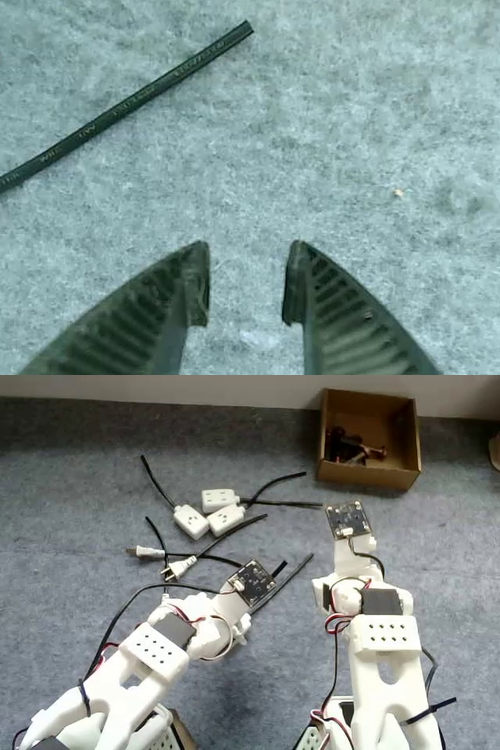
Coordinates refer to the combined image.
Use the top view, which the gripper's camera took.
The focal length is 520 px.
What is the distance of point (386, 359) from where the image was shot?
3.47 inches

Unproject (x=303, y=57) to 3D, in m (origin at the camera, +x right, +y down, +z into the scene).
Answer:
(0.020, -0.048, 0.190)

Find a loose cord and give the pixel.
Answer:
(94,125)

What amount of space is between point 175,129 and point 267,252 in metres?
0.055

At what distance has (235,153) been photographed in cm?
18.8

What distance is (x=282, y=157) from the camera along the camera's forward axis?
0.189 metres

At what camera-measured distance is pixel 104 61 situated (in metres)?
0.185

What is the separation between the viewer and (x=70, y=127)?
18.4cm

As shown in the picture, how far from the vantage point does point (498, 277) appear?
0.634ft

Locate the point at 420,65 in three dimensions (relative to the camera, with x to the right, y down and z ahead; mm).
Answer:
(63, -45, 194)

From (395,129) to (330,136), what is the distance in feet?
0.080

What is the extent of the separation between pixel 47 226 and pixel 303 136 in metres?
0.096

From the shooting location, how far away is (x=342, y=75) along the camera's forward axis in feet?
0.627

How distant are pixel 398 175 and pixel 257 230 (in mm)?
55

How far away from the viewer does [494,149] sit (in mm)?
195
